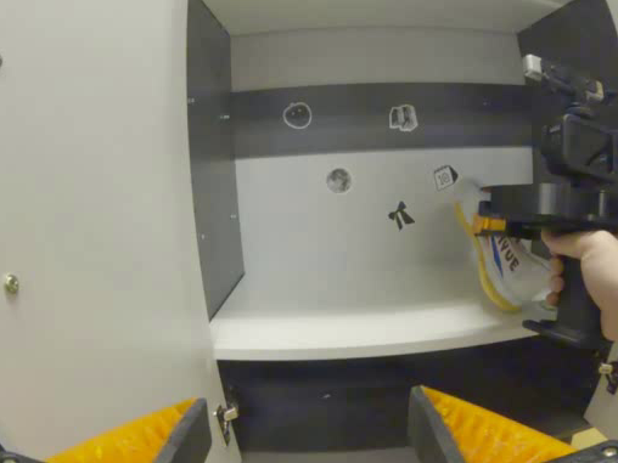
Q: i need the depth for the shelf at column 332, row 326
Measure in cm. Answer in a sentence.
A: The depth of the shelf at column 332, row 326 is 40.7 cm.
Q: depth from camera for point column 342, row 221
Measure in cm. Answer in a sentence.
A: Point column 342, row 221 appears at a camera distance of 58.0 cm.
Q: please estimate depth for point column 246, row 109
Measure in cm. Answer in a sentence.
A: Point column 246, row 109 sits 55.2 cm from the camera.
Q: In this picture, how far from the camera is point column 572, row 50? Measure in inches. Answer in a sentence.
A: Looking through the camera, point column 572, row 50 is about 14.8 in away.
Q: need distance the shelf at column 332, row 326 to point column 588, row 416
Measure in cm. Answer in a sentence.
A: The shelf at column 332, row 326 and point column 588, row 416 sit about 39.0 cm from each other.
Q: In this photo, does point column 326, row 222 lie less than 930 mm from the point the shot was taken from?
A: Yes
